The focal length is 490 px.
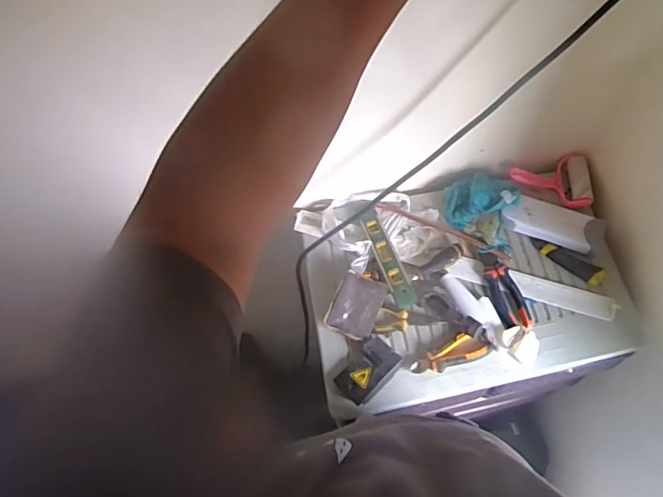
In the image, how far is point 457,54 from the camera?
714 millimetres

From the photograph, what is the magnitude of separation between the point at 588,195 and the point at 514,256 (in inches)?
7.74

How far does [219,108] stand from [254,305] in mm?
1187

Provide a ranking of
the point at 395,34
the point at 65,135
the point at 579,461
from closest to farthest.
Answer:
the point at 395,34, the point at 65,135, the point at 579,461

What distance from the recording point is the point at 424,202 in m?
1.00

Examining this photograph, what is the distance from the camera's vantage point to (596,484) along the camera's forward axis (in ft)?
4.13

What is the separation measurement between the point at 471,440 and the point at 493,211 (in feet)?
1.77

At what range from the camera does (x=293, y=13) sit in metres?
0.31

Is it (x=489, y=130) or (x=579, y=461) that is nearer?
(x=489, y=130)

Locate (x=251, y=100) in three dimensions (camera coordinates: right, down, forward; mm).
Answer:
(-50, -96, 330)

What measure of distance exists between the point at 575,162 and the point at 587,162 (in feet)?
0.11

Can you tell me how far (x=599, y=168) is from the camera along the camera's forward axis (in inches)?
36.67

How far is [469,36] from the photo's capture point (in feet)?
2.25

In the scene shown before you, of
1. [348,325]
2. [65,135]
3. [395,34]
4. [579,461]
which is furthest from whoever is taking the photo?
[579,461]

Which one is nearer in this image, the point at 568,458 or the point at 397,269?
the point at 397,269

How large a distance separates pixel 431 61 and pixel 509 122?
0.28 metres

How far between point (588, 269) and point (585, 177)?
0.20 meters

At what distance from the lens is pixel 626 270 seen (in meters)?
1.00

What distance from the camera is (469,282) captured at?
0.90 m

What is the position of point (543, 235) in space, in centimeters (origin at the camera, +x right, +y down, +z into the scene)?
(41.1, -2.5, 90.9)

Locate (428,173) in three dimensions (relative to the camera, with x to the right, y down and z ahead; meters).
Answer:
(0.201, -0.156, 1.004)

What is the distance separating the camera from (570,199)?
0.96 metres
